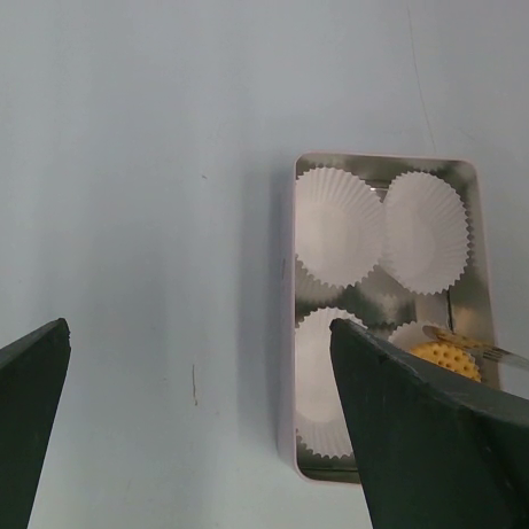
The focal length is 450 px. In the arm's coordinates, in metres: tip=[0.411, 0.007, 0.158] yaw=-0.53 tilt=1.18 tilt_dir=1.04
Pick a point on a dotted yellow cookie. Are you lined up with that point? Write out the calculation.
Dotted yellow cookie: at (448, 356)
Where the gripper would land, going straight down: (203, 372)
Error right in the image: about 0.137 m
Error up in the image: about 0.002 m
Image right, in the arm's axes = (cos(yaw), sin(yaw)) = (cos(-0.53), sin(-0.53)) = (0.863, -0.506)
Image up, in the arm's axes = (-sin(yaw), cos(yaw)) = (0.506, 0.863)
Move = error right * image right + error up * image up = 0.137 * (0.863, -0.506) + 0.002 * (0.506, 0.863) = (0.119, -0.068) m
New position = tip + move = (0.411, 0.007) + (0.119, -0.068) = (0.530, -0.061) m
Length of the move = sqrt(0.119^2 + (-0.068)^2) = 0.137 m
Lined up (within 0.02 m)? 0.137 >= 0.02, so no
